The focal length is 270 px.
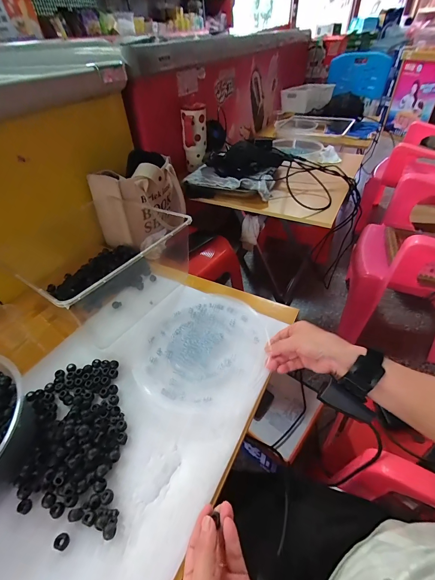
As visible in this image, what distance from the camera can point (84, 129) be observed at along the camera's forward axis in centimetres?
82.8

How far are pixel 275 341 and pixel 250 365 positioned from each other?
6.3 centimetres

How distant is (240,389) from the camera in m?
0.46

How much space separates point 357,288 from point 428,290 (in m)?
0.20

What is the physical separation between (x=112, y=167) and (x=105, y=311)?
23.33 inches

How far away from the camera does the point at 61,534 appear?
0.34 meters

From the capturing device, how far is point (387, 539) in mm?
338

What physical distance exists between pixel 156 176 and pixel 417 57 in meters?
2.05

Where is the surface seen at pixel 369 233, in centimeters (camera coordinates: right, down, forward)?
(60.9, -22.8, 110.3)

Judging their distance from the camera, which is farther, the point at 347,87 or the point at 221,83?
the point at 347,87

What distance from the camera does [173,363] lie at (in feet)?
1.66

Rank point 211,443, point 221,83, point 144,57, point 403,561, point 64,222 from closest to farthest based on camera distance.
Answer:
1. point 403,561
2. point 211,443
3. point 144,57
4. point 64,222
5. point 221,83

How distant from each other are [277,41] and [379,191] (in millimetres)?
958

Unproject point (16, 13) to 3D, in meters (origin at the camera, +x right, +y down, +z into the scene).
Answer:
(-1.321, -1.814, 1.803)

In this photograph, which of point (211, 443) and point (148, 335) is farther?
point (148, 335)

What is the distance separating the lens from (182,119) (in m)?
1.01

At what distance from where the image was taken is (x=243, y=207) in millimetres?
885

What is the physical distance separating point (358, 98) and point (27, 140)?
1.72 meters

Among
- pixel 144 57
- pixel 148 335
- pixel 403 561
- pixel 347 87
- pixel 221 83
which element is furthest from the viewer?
pixel 347 87

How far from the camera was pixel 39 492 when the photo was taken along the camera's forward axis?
0.38 m

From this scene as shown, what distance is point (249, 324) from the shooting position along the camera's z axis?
1.803ft

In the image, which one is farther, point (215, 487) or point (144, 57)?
point (144, 57)

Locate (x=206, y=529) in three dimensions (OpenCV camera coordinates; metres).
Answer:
(-0.012, 0.269, 0.310)
